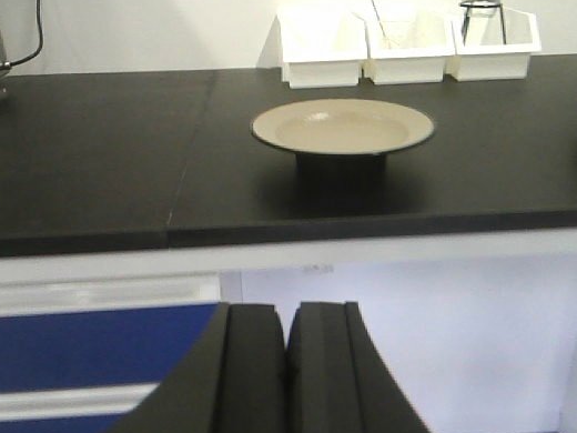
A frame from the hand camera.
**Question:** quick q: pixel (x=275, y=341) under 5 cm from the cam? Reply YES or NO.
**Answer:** NO

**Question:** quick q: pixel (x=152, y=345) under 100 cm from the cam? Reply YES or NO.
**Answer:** YES

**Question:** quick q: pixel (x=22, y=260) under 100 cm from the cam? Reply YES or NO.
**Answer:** YES

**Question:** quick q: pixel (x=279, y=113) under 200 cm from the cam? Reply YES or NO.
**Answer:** YES

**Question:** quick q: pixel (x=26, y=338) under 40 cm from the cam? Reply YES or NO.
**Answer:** NO

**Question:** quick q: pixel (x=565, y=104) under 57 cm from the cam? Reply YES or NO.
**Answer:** NO

